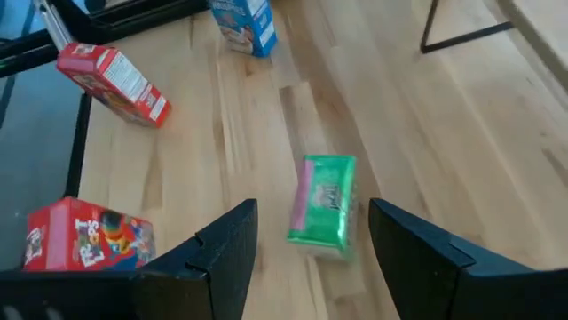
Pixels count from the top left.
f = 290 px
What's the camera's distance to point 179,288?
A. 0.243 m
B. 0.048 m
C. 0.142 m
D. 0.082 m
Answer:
B
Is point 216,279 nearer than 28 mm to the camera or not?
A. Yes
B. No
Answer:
B
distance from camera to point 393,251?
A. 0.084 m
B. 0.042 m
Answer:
A
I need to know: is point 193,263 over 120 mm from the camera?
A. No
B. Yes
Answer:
A
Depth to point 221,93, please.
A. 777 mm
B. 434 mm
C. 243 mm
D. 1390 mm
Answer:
B
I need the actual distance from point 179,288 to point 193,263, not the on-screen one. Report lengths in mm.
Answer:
13 mm
